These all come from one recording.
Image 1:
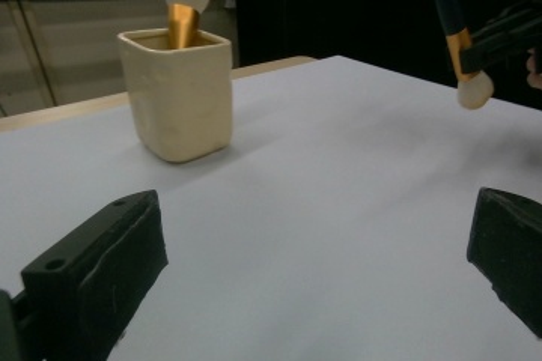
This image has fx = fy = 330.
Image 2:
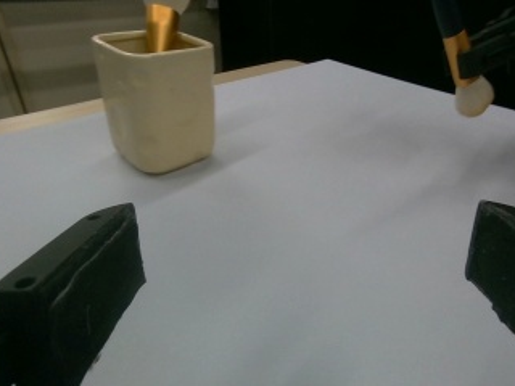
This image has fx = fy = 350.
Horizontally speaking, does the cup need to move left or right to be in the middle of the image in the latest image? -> Right.
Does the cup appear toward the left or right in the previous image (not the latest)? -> Left.
